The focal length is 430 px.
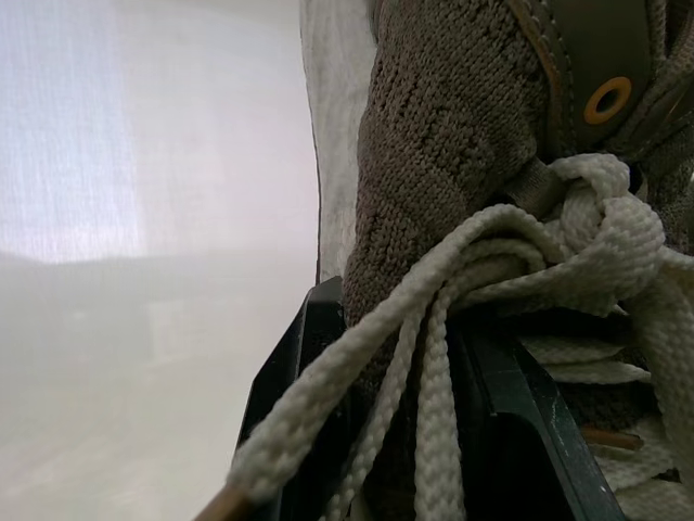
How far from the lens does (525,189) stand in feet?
0.241

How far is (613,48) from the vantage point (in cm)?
7.5

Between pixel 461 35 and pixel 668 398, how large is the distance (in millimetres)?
71

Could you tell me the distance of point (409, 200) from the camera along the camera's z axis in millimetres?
70

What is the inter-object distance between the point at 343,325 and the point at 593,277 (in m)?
0.041

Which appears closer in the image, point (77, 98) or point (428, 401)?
point (428, 401)

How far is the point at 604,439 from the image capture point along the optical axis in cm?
7.9

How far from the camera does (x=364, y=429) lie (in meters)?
0.062

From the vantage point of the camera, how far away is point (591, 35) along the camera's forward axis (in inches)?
2.88

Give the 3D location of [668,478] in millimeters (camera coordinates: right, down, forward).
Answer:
(59, 41, 79)

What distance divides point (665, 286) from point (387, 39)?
63 millimetres

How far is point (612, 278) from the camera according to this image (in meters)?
0.067

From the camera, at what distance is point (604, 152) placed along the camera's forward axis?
0.271 feet

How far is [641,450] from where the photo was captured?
8.0 centimetres

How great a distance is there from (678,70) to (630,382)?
0.184 feet

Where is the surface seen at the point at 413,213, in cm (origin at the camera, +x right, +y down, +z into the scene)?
(1.0, -0.7, 7.0)

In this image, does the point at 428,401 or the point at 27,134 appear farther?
the point at 27,134

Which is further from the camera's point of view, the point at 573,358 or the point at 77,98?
the point at 77,98

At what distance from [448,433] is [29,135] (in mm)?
608

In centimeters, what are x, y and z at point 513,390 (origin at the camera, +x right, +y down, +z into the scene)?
(2.4, 1.9, 6.2)
